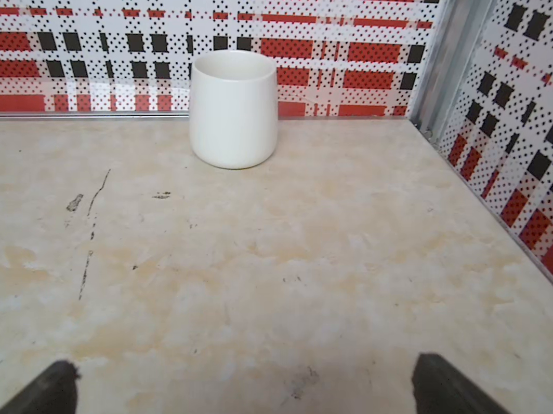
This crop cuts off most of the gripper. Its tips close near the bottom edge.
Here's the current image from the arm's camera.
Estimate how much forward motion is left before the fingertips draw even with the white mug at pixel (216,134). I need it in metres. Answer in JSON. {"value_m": 0.261}
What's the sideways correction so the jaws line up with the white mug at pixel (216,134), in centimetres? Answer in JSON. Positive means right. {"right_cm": -2.7}
